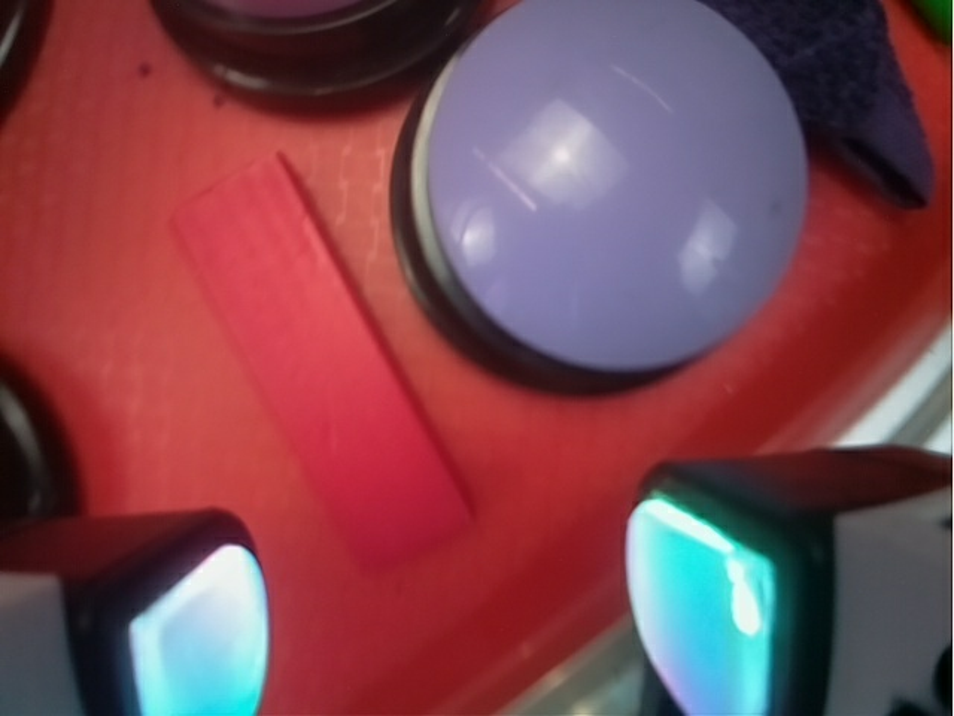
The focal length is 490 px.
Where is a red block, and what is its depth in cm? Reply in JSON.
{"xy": [319, 360], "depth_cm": 10.7}
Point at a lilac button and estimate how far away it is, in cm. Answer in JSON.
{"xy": [616, 179], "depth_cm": 8.3}
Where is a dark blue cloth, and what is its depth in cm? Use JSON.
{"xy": [836, 75], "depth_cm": 9.9}
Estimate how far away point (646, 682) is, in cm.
11.3
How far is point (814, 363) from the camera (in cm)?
11.5
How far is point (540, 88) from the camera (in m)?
0.083
